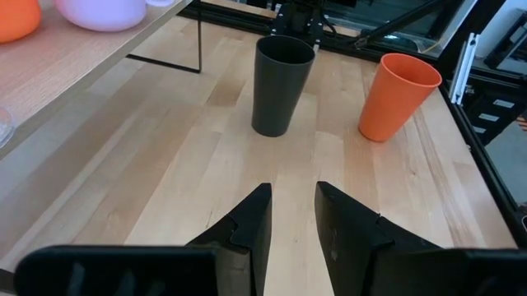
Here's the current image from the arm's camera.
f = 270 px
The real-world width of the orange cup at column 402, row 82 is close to 7.2 cm.
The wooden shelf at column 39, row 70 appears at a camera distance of 20.9 cm.
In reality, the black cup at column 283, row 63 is 6.5 cm wide.
